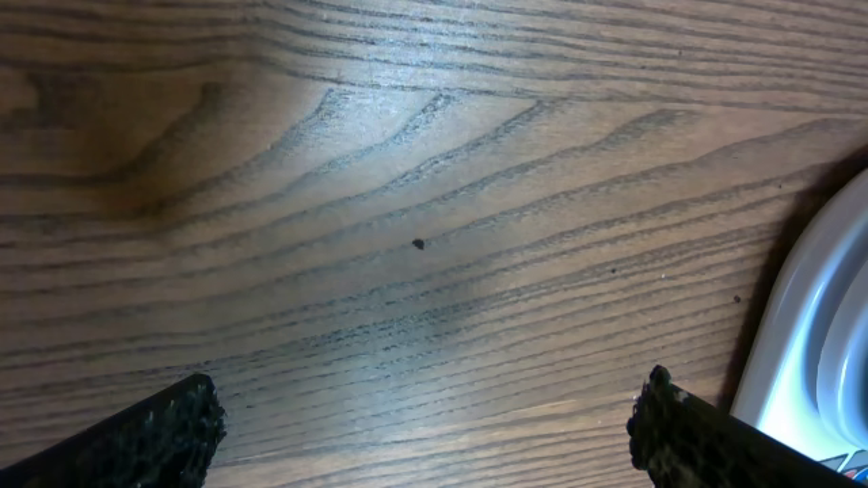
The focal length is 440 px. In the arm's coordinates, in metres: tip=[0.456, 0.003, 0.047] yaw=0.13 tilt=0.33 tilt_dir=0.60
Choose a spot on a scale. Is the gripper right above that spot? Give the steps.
Scale: at (803, 388)
Spot straight below the gripper: (384, 299)
Error right in the image ≈ 0.183 m
Error up in the image ≈ -0.055 m
Image right, in the arm's axes = (cos(yaw), sin(yaw)) = (cos(0.13), sin(0.13)) = (0.992, 0.130)
Image up, in the arm's axes = (-sin(yaw), cos(yaw)) = (-0.130, 0.992)
Move = error right × image right + error up × image up = 0.183 × (0.992, 0.130) + (-0.055) × (-0.130, 0.992) = (0.189, -0.031) m
New position = tip + move = (0.456, 0.003) + (0.189, -0.031) = (0.645, -0.028) m
Length of the move = √(0.189² + (-0.031)²) = 0.192 m
Lined up (within 0.02 m)? 0.192 ≥ 0.02, so no
